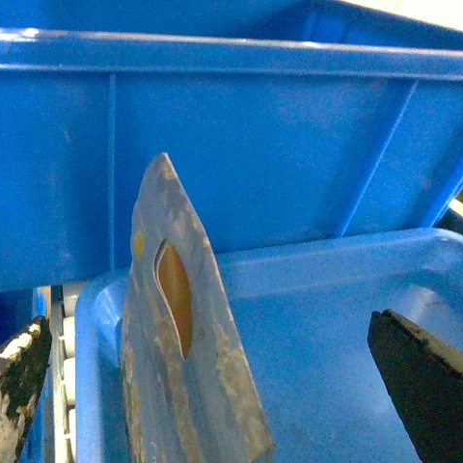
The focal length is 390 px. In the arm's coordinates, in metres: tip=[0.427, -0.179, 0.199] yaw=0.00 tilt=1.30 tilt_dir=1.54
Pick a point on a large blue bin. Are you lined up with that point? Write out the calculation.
Large blue bin: at (12, 140)
Where the gripper would land, going straight down: (215, 327)
Gap right in the image ≈ -0.090 m
Gap up in the image ≈ 0.120 m
Image right, in the arm's axes = (cos(yaw), sin(yaw)) = (cos(0.00), sin(0.00)) = (1.000, 0.000)
Image up, in the arm's axes = (-sin(yaw), cos(yaw)) = (0.000, 1.000)
Move = gap right * image right + gap up * image up = -0.090 * (1.000, 0.000) + 0.120 * (0.000, 1.000) = (-0.090, 0.120) m
Goal = tip + move = (0.427, -0.179) + (-0.090, 0.120) = (0.337, -0.059) m
Length of the move = sqrt((-0.090)^2 + 0.120^2) = 0.150 m
Lined up (within 0.02 m)? 0.150 >= 0.02, so no
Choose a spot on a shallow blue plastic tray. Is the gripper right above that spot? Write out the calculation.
Shallow blue plastic tray: at (303, 299)
Where the gripper would land, going straight down: (215, 327)
Gap right in the image ≈ 0.104 m
Gap up in the image ≈ 0.124 m
Image right, in the arm's axes = (cos(yaw), sin(yaw)) = (cos(0.00), sin(0.00)) = (1.000, 0.000)
Image up, in the arm's axes = (-sin(yaw), cos(yaw)) = (0.000, 1.000)
Move = gap right * image right + gap up * image up = 0.104 * (1.000, 0.000) + 0.124 * (0.000, 1.000) = (0.104, 0.124) m
Goal = tip + move = (0.427, -0.179) + (0.104, 0.124) = (0.531, -0.055) m
Length of the move = sqrt(0.104^2 + 0.124^2) = 0.162 m
Lined up (within 0.02 m)? 0.162 >= 0.02, so no
